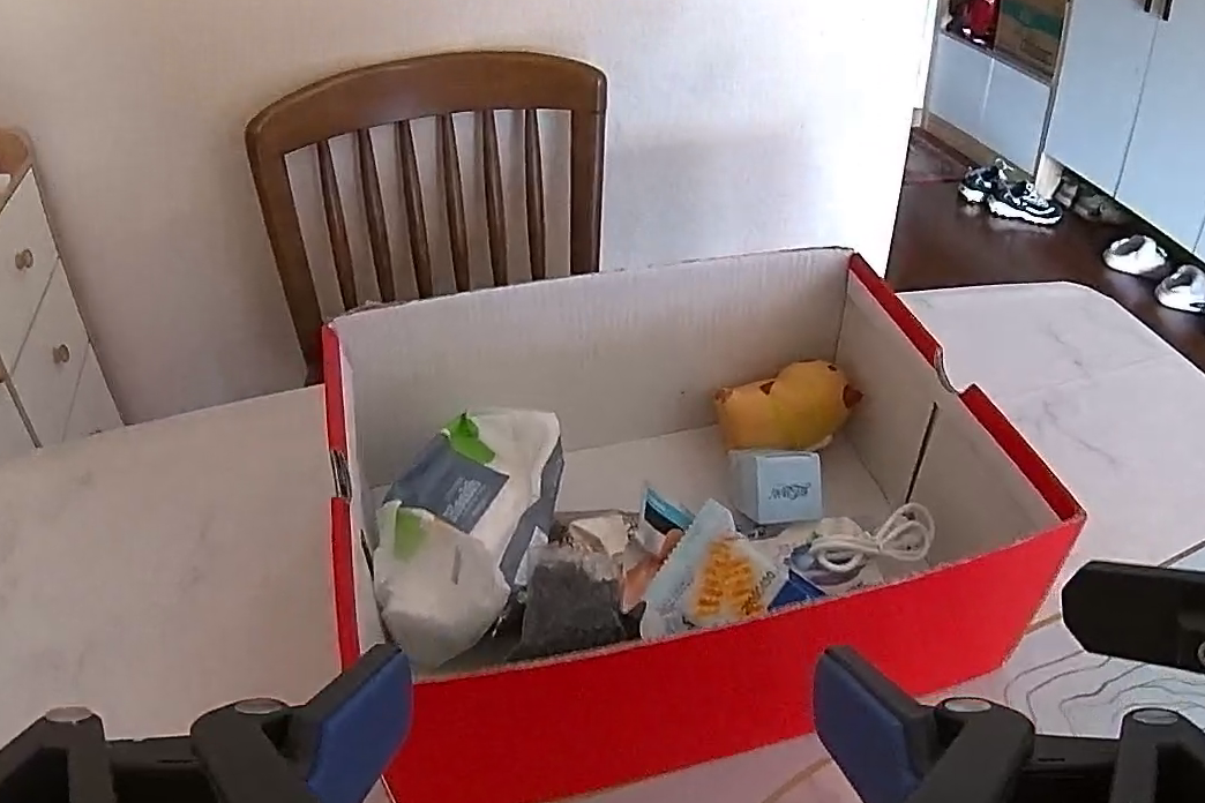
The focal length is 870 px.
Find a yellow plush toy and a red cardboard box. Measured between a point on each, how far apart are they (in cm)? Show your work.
Yellow plush toy: at (792, 411), depth ≈ 43.7 cm
Red cardboard box: at (625, 354), depth ≈ 44.1 cm
Offset in the image plane ≈ 9.1 cm
Depth offset = 44.1 - 43.7 = 0.4 cm
Total distance = √(offset in the image plane² + depth offset²) = √(9.1² + 0.4²) = 9.1 cm
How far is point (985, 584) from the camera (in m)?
0.29
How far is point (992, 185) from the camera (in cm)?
240.3
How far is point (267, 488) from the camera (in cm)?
45.5
